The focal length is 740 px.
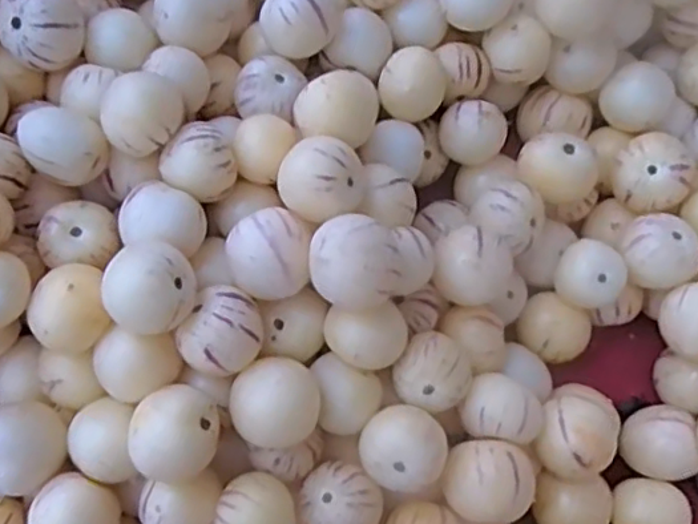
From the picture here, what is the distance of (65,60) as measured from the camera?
0.468 metres

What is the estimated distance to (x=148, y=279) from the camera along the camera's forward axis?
38.5 cm

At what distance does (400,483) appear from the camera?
16.63 inches

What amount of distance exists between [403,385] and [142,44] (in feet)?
0.904

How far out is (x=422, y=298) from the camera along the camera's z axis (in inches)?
18.54

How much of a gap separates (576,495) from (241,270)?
25.6 centimetres

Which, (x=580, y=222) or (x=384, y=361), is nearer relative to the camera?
(x=384, y=361)

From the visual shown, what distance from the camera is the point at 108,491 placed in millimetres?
428

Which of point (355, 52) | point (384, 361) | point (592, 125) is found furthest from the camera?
point (592, 125)

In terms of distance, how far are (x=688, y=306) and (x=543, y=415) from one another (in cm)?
11.9

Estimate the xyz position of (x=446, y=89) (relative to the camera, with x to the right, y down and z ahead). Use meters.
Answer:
(0.067, -0.120, 0.523)

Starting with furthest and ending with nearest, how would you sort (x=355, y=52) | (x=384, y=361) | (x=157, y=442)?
(x=355, y=52)
(x=384, y=361)
(x=157, y=442)

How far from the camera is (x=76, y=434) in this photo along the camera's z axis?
0.422 m

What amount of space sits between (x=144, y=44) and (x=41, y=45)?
0.064 m

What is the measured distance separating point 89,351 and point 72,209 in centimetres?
8.6

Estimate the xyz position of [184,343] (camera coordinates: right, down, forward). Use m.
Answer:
(-0.091, 0.045, 0.407)

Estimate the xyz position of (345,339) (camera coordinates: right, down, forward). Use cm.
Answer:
(-0.2, 4.5, 43.0)

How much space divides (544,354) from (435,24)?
0.788ft

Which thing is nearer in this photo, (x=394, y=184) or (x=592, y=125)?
(x=394, y=184)

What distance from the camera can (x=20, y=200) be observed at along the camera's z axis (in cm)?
44.7

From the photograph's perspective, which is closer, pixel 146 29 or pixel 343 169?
pixel 343 169

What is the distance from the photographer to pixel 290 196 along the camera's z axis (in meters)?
0.427

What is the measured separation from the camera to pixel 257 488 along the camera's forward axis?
16.22 inches
